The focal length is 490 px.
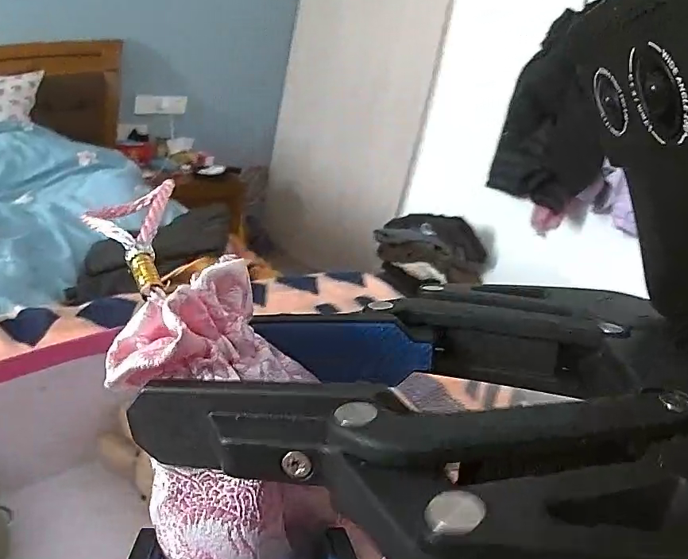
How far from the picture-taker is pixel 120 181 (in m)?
1.195

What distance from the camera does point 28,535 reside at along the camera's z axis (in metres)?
0.214

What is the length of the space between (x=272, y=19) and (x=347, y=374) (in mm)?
2439

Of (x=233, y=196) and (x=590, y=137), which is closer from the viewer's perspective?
(x=590, y=137)

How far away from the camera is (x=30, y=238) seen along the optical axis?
0.826 metres

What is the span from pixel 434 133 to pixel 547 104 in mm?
583

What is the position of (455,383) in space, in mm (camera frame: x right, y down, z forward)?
(119, 104, 498)

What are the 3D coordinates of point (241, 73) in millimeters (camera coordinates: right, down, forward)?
(-432, -1020, 2195)

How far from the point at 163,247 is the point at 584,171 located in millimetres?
1117

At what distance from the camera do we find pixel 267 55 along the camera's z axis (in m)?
2.232

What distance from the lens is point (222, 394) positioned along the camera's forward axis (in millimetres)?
80

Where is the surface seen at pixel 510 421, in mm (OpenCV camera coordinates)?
(24, 19, 66)

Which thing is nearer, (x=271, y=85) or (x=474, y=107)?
(x=474, y=107)

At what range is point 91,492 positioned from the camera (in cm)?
25.8

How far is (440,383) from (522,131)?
114.1 centimetres

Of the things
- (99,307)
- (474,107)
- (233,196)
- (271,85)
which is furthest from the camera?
(271,85)

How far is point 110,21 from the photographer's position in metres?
1.687

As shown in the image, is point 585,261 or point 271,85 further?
point 271,85

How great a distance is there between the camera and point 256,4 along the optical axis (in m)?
2.067

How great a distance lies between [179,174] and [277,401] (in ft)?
6.651

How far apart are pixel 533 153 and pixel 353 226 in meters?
0.973

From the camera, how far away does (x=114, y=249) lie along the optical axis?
735mm

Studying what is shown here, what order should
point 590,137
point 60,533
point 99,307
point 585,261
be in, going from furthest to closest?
point 585,261 → point 590,137 → point 99,307 → point 60,533
